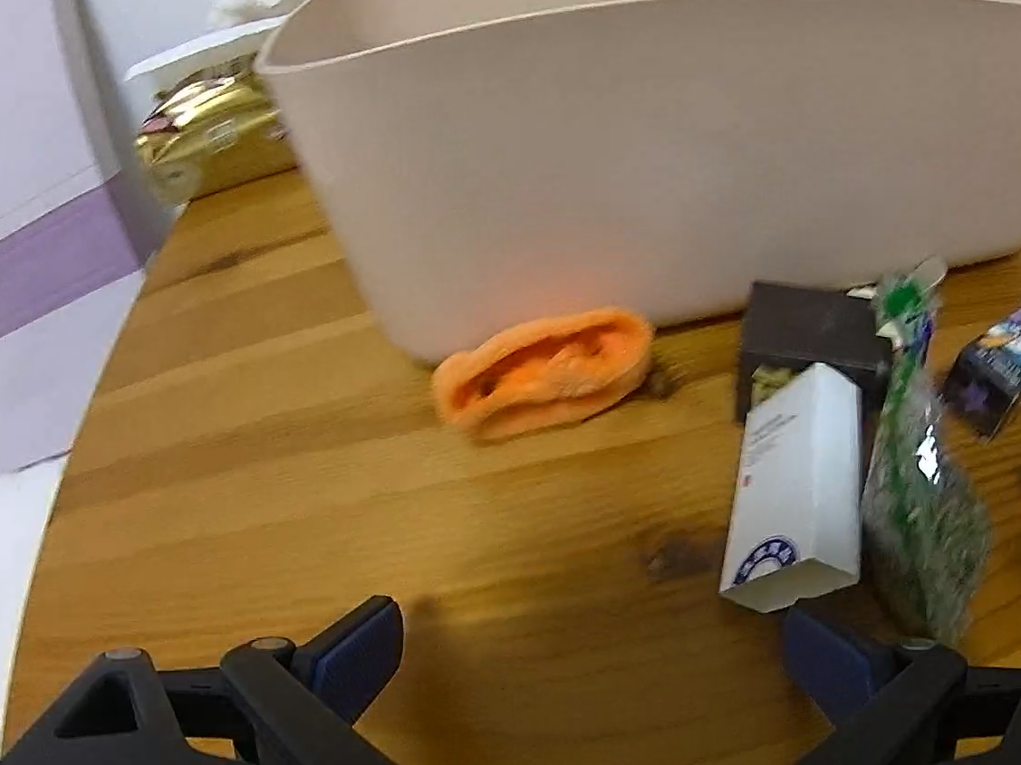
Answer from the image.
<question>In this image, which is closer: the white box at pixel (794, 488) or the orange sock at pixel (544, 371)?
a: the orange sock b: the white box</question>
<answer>b</answer>
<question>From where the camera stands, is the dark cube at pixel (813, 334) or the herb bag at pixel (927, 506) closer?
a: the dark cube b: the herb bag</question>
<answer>b</answer>
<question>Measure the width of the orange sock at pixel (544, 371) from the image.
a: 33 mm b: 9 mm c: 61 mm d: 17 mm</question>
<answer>a</answer>
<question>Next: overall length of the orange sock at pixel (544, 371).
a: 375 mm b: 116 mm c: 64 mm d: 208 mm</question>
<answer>c</answer>
